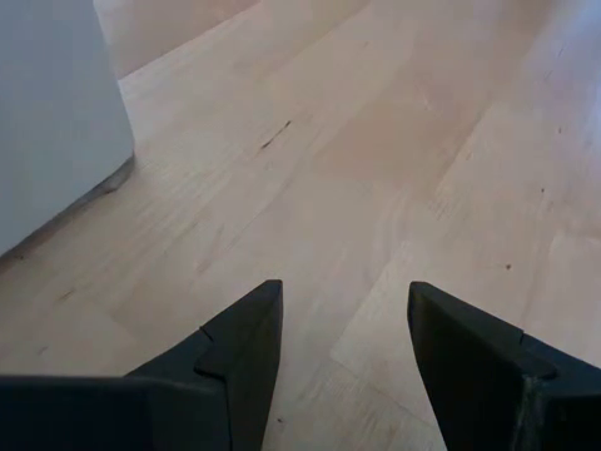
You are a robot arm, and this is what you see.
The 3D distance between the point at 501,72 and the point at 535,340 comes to 0.203 meters.
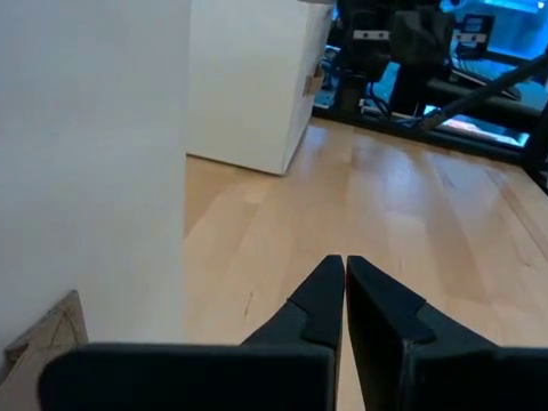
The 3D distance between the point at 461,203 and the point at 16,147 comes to 0.497 meters.
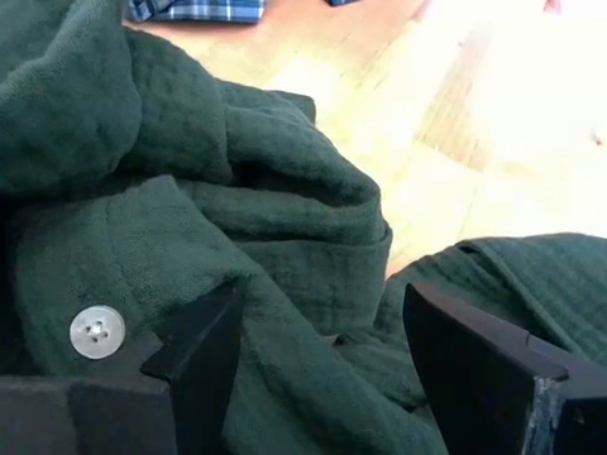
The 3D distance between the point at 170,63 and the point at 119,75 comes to 0.019 meters.
